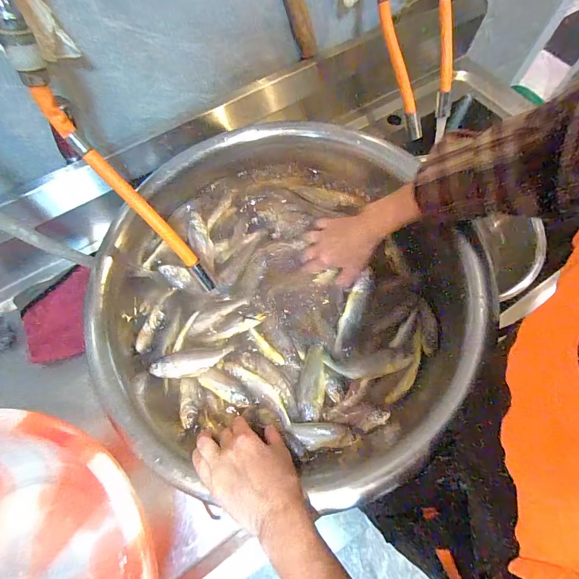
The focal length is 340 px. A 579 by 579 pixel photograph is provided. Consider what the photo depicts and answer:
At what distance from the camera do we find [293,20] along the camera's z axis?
1.874 ft

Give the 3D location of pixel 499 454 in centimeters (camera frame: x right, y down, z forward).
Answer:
(19.8, 15.7, 32.9)

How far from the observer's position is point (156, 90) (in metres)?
0.526

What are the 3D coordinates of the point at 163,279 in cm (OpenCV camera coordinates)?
(-19.6, -1.5, 52.2)

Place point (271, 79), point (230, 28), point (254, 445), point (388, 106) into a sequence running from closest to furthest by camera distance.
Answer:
1. point (254, 445)
2. point (230, 28)
3. point (271, 79)
4. point (388, 106)

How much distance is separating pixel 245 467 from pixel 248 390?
0.132 m

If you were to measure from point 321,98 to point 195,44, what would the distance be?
10.09 inches

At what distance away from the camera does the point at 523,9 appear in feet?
2.850

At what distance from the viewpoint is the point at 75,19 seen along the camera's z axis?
0.409 metres

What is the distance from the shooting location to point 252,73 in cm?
59.4

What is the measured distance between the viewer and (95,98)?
476mm

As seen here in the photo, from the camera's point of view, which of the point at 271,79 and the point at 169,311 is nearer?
the point at 169,311

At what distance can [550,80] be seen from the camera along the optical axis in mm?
1887

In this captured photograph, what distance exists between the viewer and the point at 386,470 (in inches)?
14.72

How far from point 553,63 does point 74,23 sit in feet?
7.771

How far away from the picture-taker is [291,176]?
22.25 inches

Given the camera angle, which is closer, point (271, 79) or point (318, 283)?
point (318, 283)

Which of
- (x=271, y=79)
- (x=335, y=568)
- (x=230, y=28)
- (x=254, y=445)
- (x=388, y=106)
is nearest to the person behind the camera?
(x=335, y=568)

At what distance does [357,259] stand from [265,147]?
9.30 inches

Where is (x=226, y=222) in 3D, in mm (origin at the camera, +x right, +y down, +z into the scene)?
(-104, -110, 559)

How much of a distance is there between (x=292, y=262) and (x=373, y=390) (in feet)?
0.737

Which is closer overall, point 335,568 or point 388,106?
point 335,568

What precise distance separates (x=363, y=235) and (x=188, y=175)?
0.292 meters
